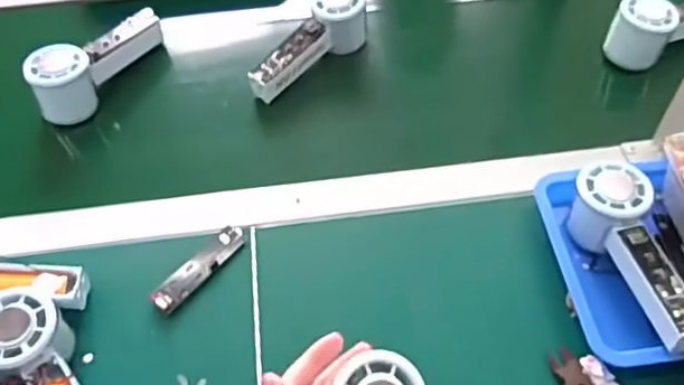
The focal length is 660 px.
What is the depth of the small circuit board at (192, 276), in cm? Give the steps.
Edge pixels: (155, 308), (242, 229)
Real size ≈ 9.8 cm
Apparent size = sqrt((242 - 155)^2 + (308 - 229)^2) = 118 px
Depth = focal length * real size / apparent size = 660 * 9.8 / 118 = 54.8 cm
